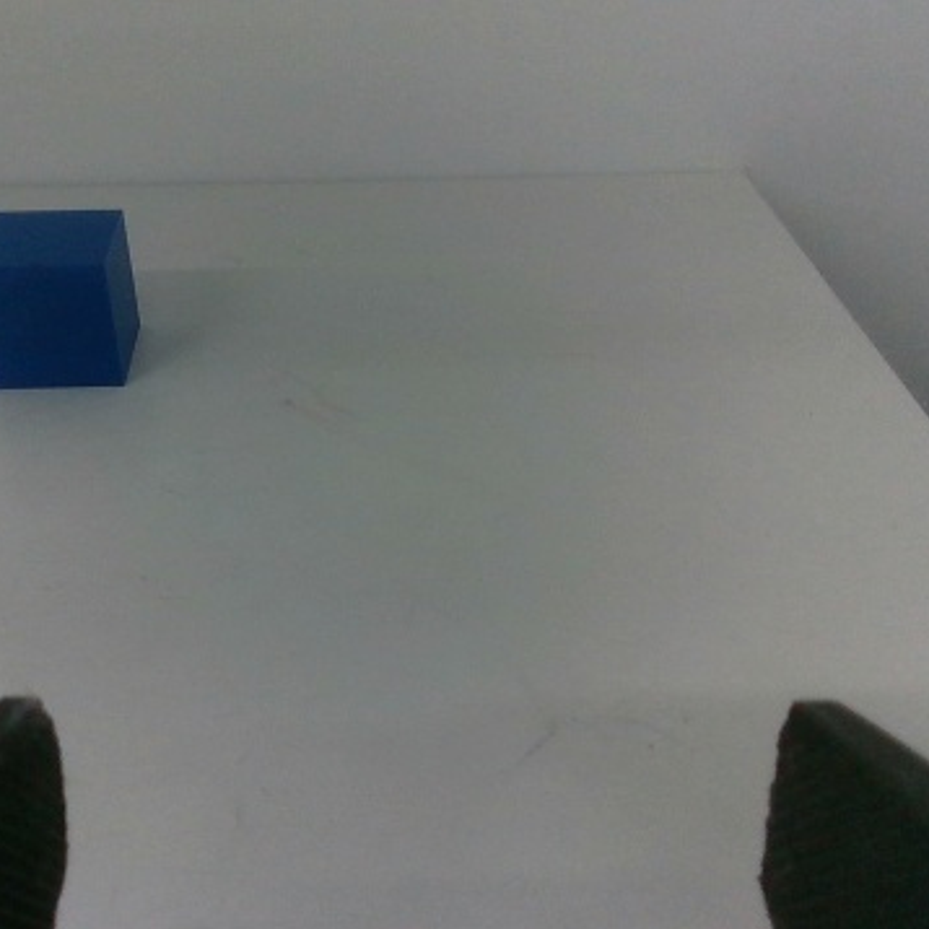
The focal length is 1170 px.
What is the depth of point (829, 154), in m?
0.631
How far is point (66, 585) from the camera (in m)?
0.366
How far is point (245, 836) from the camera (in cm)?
28.7
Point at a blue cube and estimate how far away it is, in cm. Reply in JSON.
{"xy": [50, 294], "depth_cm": 43.2}
